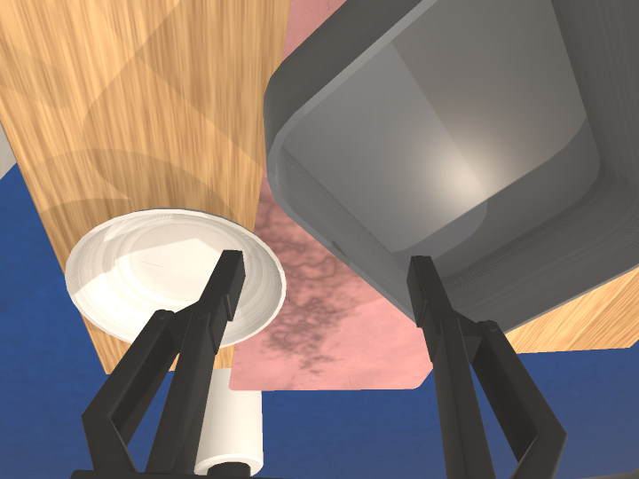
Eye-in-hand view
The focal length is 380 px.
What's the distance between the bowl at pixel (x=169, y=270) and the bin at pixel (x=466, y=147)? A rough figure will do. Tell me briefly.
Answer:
approx 9 inches
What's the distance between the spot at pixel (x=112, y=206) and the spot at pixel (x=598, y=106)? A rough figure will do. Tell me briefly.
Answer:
approx 12 inches
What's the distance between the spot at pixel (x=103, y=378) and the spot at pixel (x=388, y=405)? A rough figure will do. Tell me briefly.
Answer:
approx 68 inches
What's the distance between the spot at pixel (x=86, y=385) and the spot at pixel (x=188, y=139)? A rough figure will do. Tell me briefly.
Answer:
approx 86 inches
